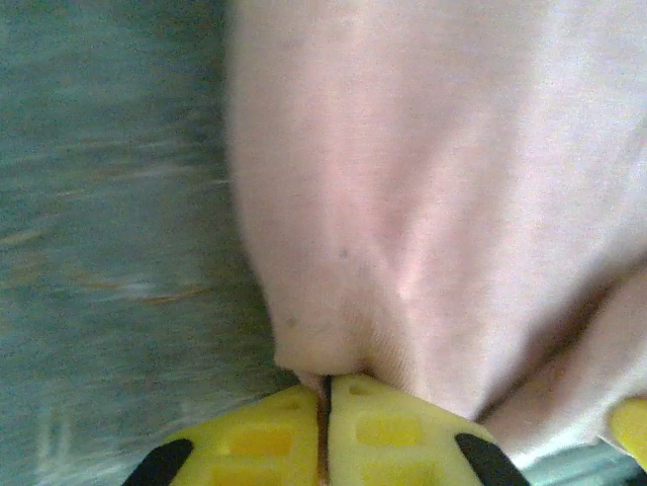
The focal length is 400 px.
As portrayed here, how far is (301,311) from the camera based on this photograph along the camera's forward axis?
0.081 metres

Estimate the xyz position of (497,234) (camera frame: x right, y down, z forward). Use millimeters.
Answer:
(44, -2, 97)

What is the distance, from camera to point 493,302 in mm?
112

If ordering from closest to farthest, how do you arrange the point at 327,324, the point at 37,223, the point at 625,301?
the point at 37,223, the point at 327,324, the point at 625,301

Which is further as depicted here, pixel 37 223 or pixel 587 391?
pixel 587 391

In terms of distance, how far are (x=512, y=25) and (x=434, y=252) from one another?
0.048 meters

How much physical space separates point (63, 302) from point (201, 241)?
2.4 centimetres

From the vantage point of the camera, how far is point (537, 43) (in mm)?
78

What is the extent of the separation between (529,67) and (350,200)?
4.6 cm

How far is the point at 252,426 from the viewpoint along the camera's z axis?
0.068 metres

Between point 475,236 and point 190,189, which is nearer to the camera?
point 190,189

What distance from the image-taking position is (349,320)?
8.2cm

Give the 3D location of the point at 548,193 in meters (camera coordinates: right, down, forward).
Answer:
(0.058, -0.013, 0.100)

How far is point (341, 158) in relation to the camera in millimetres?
75

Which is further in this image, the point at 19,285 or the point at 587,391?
the point at 587,391

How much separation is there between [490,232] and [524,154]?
0.063 feet

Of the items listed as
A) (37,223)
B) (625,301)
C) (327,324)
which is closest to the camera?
(37,223)

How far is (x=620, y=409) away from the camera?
15.9cm

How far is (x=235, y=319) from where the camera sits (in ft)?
0.261

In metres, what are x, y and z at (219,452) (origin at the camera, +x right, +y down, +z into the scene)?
(-0.016, 0.033, 0.063)

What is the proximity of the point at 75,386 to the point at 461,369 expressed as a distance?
103 millimetres

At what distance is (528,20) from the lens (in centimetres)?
7.6

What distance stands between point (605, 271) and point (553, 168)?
59 millimetres
